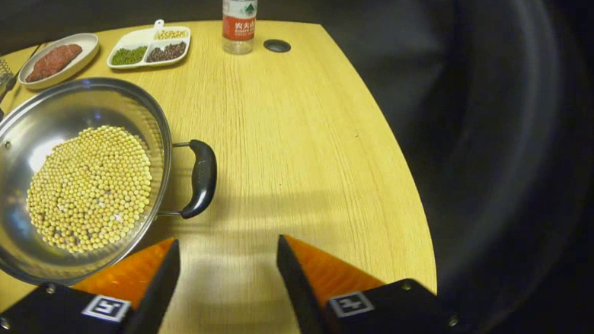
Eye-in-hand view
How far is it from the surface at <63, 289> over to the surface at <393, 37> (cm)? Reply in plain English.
Best guess: 75.9 cm.

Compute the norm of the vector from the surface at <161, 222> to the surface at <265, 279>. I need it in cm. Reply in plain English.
Just about 12.6 cm.

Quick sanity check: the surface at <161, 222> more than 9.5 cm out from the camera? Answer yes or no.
yes

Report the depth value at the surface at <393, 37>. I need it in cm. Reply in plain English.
Roughly 54.8 cm.

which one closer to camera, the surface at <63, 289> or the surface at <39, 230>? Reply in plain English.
That's the surface at <63, 289>.

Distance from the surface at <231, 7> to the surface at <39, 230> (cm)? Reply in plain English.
Somewhere around 46.3 cm.

